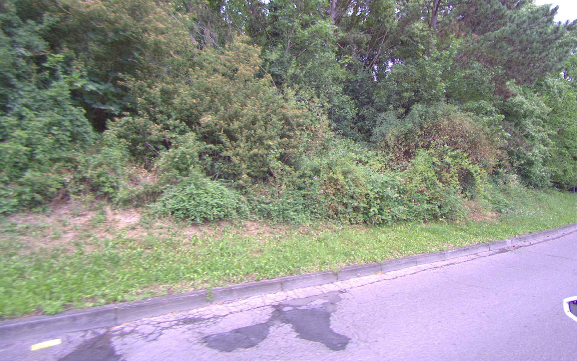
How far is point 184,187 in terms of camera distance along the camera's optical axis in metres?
5.38

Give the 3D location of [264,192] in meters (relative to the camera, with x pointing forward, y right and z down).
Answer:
(6.43, -0.57, 0.22)

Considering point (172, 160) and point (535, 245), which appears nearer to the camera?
point (172, 160)

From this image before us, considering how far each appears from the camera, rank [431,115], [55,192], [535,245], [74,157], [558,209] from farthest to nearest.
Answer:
[558,209] > [431,115] > [535,245] > [74,157] > [55,192]

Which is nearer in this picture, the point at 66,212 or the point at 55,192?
the point at 66,212

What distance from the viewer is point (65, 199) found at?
4765 mm

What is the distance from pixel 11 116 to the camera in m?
4.84

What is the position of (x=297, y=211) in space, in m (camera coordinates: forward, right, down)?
(6.40, 0.14, 0.61)

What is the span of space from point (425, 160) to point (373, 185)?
2983 mm

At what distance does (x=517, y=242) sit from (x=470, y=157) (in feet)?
9.60

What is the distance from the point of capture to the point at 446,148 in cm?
872

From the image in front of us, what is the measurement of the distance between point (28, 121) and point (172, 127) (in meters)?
2.16

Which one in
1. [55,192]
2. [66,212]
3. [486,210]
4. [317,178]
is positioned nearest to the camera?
[66,212]

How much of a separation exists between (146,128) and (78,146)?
1598 mm

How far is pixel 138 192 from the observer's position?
546 cm

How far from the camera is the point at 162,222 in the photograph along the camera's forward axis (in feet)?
16.6

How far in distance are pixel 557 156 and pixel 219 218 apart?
31539 mm

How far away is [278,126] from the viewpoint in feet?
21.3

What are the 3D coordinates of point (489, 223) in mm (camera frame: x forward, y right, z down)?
(9033, 6060, 1179)

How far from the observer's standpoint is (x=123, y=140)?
6327 mm

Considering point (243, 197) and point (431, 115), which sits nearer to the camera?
point (243, 197)

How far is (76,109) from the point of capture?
5288 mm

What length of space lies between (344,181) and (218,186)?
2.85 metres
